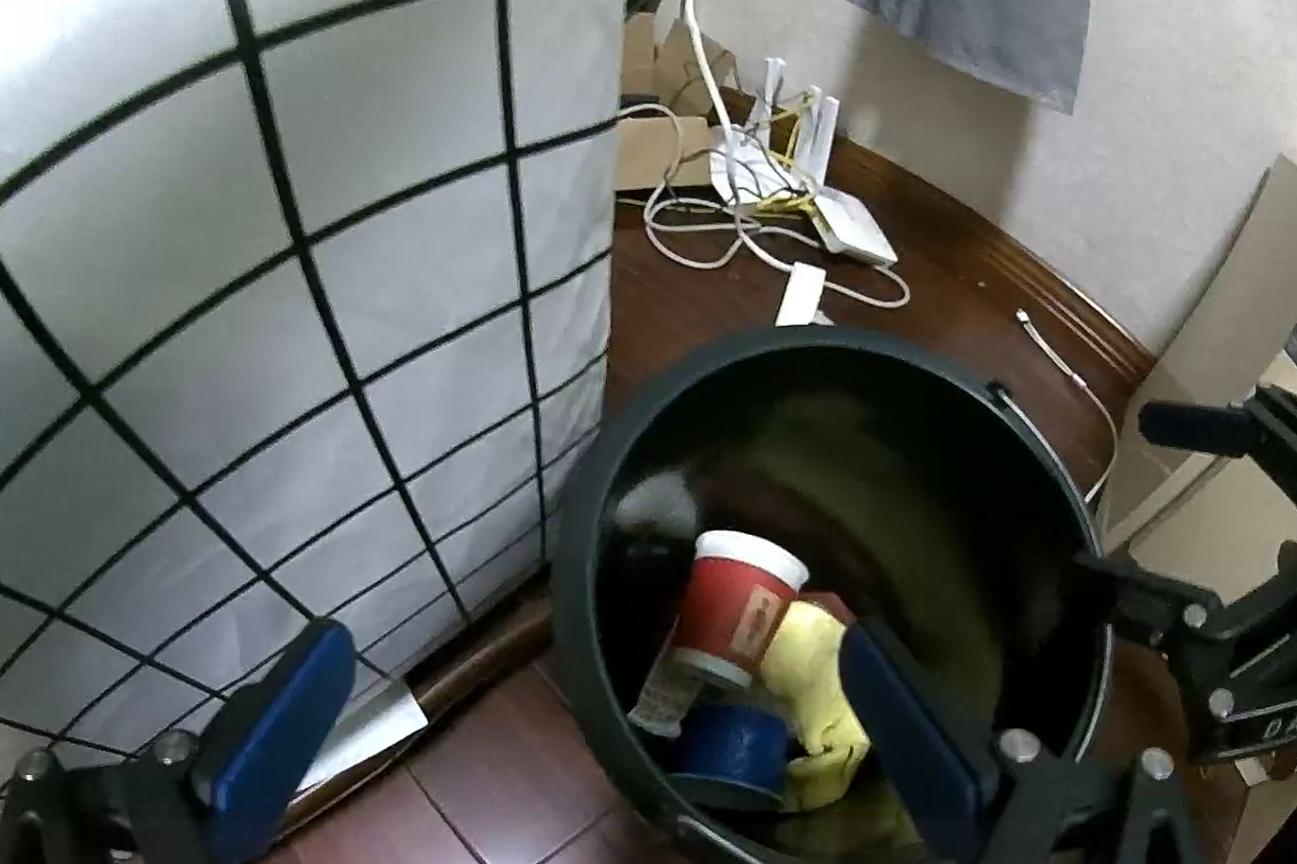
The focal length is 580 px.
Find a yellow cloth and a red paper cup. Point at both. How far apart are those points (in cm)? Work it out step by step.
Yellow cloth: pixel (799, 668), depth ≈ 32.4 cm
Red paper cup: pixel (741, 587), depth ≈ 31.0 cm
Gap across the image ≈ 7.3 cm
Depth gap = 32.4 - 31.0 = 1.4 cm
Straight-line distance = √(gap across the image² + depth gap²) = √(7.3² + 1.4²) = 7.4 cm
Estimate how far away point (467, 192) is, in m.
0.106
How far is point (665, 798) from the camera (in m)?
0.144
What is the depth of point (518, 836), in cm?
32.8
